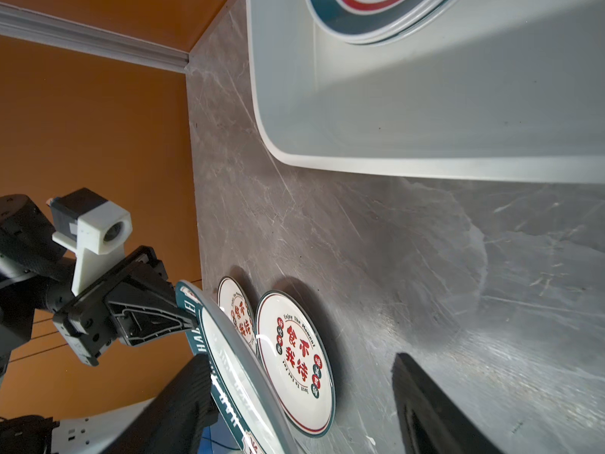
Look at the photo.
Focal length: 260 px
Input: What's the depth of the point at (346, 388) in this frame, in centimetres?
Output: 33.4
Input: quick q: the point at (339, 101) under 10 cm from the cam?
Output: no
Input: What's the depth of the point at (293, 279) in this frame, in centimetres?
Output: 39.9
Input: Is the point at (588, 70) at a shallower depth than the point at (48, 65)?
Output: yes
